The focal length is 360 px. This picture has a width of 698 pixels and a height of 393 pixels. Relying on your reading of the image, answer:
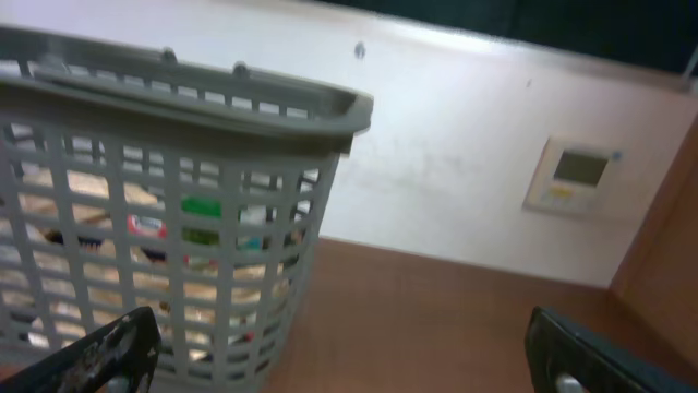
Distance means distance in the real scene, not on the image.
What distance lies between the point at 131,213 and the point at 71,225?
1.78 inches

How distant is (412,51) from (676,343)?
24.30 inches

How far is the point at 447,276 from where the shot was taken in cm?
62.0

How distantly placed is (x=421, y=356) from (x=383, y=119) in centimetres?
36.5

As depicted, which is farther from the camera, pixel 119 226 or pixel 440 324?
pixel 440 324

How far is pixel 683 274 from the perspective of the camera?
0.566 metres

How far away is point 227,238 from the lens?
224mm

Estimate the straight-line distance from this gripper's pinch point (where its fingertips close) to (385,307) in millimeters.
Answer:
434

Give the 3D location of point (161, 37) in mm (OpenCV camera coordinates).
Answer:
(-297, -255, 567)

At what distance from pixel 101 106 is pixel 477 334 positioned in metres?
0.496

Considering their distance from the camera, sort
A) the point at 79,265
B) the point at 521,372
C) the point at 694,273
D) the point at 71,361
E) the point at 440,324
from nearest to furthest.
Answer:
the point at 71,361
the point at 79,265
the point at 521,372
the point at 440,324
the point at 694,273

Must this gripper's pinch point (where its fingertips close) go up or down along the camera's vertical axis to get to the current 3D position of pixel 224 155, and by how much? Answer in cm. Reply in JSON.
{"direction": "up", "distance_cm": 5.7}

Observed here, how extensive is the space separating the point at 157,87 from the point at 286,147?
0.351 m

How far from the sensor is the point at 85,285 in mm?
253

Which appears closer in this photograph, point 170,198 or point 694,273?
point 170,198

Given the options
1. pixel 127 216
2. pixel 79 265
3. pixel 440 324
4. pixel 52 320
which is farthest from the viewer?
pixel 440 324

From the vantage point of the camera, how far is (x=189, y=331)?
0.268 meters

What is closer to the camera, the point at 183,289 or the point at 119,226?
the point at 119,226

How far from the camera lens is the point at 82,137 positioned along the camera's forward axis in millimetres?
201

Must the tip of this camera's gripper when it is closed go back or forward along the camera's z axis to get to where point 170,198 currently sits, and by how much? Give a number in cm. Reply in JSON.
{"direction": "forward", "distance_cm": 11.9}

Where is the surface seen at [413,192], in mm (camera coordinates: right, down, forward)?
(122, -5, 637)

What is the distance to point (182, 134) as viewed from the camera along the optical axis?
7.40 inches

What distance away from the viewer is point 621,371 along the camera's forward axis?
61mm

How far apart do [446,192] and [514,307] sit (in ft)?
0.713

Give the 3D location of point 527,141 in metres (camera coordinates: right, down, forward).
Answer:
(0.308, -0.092, 0.598)

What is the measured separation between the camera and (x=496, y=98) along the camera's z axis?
1.894 feet

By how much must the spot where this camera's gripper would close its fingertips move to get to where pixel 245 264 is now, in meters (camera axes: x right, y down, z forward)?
(-0.067, 0.011, 0.142)
